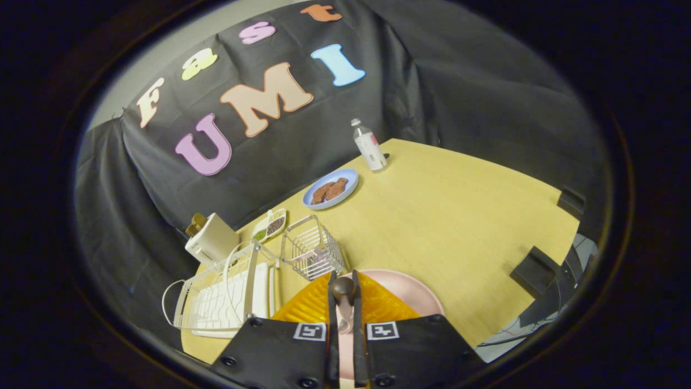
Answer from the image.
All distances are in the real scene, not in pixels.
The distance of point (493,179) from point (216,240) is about 33 inches.
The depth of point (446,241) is 11 inches.
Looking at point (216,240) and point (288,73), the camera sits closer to point (216,240).
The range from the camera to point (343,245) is 15 inches.
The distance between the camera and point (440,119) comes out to 33 inches.
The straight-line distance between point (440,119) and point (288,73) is 33 inches.
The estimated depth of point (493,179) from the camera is 12 inches.
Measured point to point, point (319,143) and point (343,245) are 25 inches apart.
